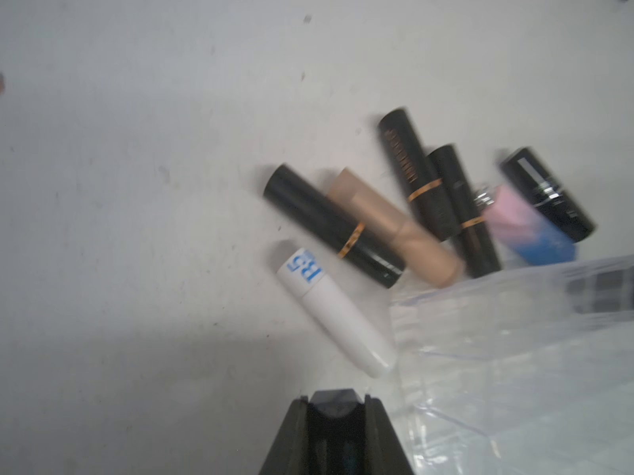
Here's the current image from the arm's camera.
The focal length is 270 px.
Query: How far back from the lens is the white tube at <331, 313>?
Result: 13 cm
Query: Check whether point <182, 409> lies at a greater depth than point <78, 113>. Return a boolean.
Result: False
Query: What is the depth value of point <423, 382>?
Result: 14 cm
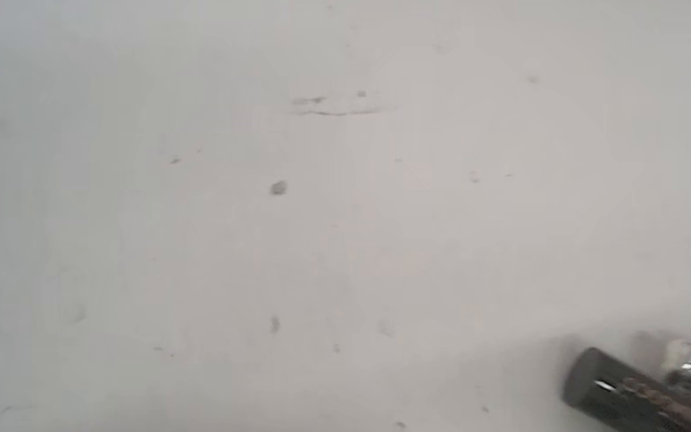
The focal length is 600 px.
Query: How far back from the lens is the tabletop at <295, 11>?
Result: 25 cm
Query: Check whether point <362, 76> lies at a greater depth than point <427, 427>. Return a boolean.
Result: True
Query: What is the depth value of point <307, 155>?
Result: 22 cm
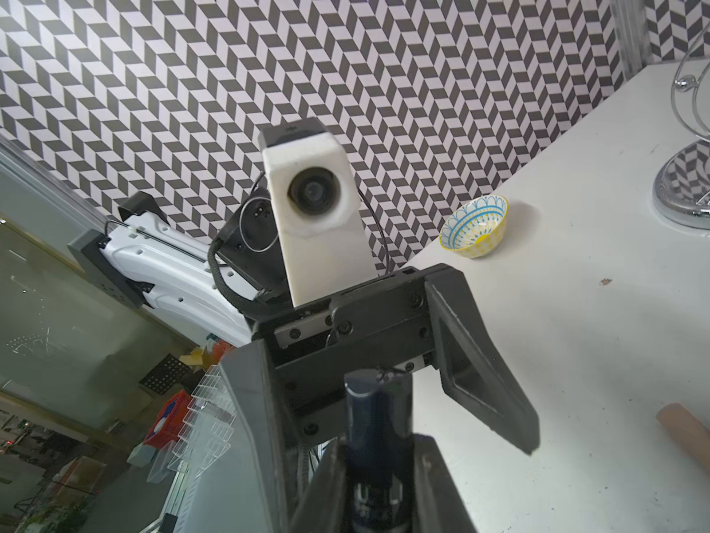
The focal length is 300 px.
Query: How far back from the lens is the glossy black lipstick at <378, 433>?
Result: 7 cm
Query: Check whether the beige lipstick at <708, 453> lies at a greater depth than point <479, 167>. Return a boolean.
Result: False
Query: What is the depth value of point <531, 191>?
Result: 54 cm
